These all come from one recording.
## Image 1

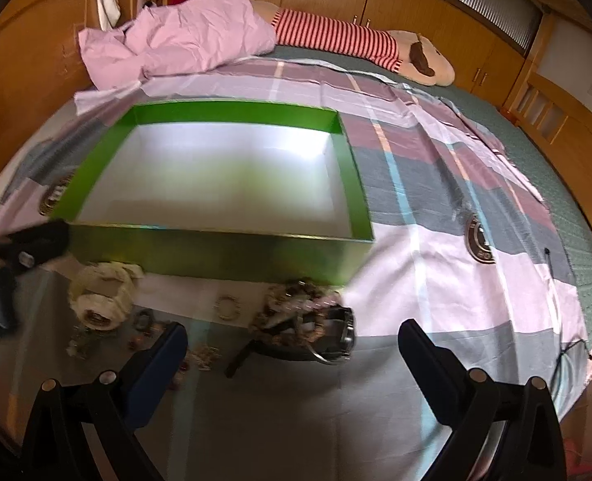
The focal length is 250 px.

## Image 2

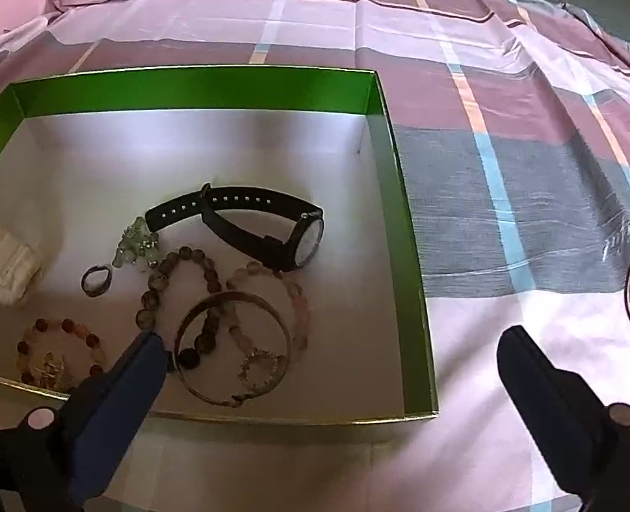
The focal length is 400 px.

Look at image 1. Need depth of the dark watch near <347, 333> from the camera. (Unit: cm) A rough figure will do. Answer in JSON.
{"value_cm": 18}

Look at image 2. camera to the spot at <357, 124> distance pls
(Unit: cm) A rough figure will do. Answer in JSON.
{"value_cm": 27}

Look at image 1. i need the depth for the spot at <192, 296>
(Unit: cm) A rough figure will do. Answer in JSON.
{"value_cm": 20}

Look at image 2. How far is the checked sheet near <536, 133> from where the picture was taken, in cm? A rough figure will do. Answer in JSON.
{"value_cm": 32}

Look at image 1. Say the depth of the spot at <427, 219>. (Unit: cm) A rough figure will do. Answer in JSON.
{"value_cm": 30}

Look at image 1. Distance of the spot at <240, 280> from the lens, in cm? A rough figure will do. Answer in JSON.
{"value_cm": 22}

